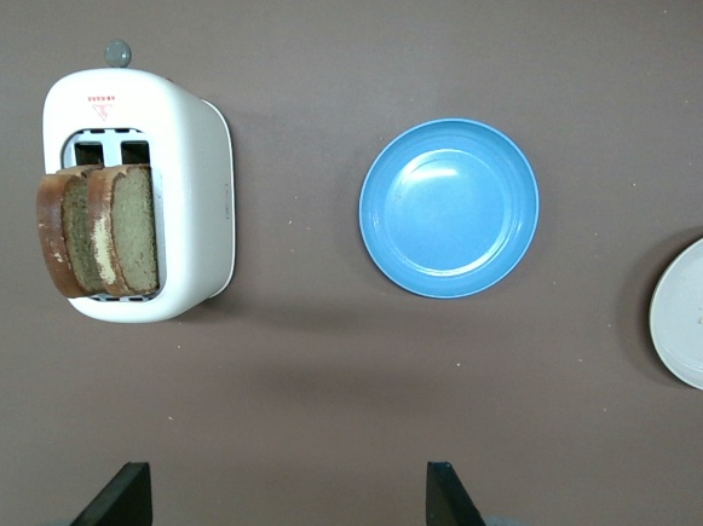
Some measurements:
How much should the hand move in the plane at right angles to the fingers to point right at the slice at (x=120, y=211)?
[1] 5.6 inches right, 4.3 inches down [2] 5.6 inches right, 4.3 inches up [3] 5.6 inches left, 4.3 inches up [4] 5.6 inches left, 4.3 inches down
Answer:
3
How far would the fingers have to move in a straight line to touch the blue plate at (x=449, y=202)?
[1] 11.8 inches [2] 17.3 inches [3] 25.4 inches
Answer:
2
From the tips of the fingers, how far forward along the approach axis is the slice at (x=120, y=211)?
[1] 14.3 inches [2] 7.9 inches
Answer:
2
